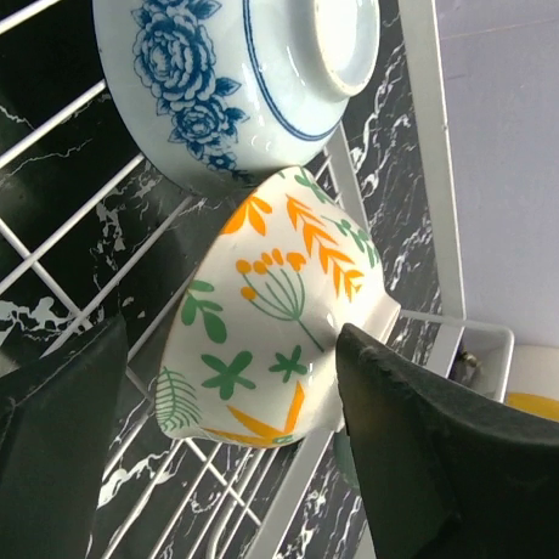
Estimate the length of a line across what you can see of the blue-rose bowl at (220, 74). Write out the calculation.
True span ≈ 8.6 cm
Edge pixels: (108, 85), (365, 85)
Span in the image = 365 - 108 = 257 px
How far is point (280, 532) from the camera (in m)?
0.259
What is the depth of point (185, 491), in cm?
27.7
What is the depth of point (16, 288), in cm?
18.2
